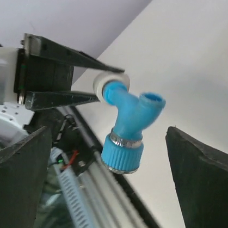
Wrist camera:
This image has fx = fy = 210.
Would a 1 centimetre advance of the TCP along its approach vector fall short of the faucet at (127,119)? Yes or no?
=> yes
How much lateral travel brings the tool tip in line with the faucet at (127,119)? Tell me briefly.
=> Maybe 1.6 centimetres right.
